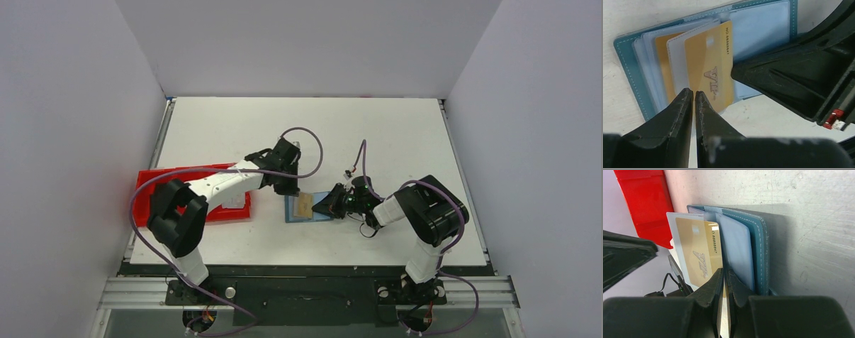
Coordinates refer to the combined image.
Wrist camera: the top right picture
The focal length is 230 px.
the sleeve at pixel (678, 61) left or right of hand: left
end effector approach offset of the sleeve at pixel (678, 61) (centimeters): 3
